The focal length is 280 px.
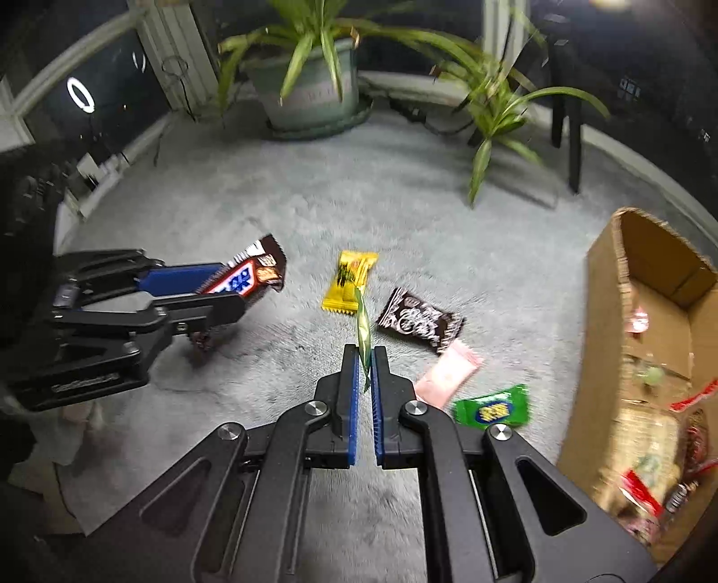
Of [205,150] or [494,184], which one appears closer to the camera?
[494,184]

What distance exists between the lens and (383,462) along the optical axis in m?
0.068

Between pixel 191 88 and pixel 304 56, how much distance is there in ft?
1.908

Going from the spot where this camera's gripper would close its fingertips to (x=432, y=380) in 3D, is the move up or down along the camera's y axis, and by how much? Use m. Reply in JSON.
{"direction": "down", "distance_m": 0.020}

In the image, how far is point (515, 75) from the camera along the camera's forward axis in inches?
6.33

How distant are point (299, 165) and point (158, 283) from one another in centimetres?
20.4

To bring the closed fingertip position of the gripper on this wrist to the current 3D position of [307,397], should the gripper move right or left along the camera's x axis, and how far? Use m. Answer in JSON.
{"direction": "left", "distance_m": 0.034}

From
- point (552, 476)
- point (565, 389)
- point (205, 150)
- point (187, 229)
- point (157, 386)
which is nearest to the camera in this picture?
point (552, 476)

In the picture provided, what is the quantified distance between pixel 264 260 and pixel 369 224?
0.096 metres

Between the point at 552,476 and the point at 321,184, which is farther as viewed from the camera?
the point at 321,184

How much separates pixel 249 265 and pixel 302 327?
0.184 feet

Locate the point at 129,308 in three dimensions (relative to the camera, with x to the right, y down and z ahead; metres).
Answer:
(-0.244, 0.026, 0.215)

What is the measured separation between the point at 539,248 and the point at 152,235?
412 mm

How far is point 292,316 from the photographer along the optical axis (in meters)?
0.189

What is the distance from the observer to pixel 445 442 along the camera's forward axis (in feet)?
0.212

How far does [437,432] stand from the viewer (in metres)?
0.069

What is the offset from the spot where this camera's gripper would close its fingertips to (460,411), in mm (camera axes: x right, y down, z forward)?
(57, 37, 11)

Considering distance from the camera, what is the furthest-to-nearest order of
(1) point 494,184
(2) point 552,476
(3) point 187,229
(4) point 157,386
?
(3) point 187,229, (1) point 494,184, (4) point 157,386, (2) point 552,476

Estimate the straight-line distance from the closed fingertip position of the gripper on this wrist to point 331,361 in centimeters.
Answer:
4.7

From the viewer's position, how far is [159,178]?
34.9cm

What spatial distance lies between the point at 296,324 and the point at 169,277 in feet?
0.299

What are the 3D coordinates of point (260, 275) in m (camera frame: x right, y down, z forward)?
(-0.058, -0.005, 0.154)

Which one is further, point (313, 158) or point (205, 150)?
point (205, 150)

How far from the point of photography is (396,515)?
0.377ft

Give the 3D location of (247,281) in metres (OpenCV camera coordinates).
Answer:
(-0.065, -0.001, 0.151)

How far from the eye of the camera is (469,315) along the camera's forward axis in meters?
0.172

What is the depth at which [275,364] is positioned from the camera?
17.3cm
